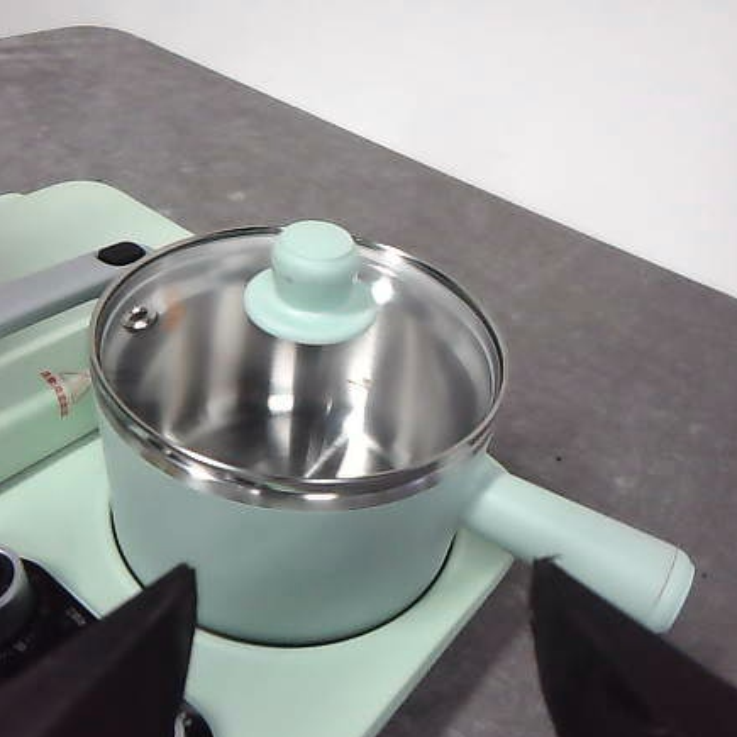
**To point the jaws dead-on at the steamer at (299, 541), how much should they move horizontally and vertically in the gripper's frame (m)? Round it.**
0.02 meters left, 0.06 meters down

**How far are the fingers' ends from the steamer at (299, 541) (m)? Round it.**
about 0.13 meters

